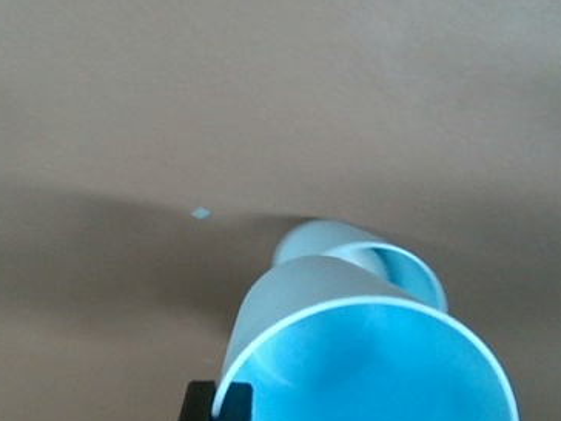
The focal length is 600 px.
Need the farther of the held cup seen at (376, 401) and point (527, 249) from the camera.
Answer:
Point (527, 249)
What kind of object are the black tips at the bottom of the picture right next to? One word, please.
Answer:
Cup
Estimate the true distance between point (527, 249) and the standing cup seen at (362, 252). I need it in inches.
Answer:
4.3 inches
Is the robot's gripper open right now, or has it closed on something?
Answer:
It looks closed on the rim of the nearer blue cup.
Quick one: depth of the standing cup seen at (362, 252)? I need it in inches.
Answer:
12.9 inches
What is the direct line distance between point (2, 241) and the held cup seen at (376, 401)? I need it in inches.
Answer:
8.6 inches
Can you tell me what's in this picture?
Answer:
Two light blue cups sit close together against a plain brownish-grey surface, with black gripper tips at the rim of the nearer one and a small pale blue speck off to the left.
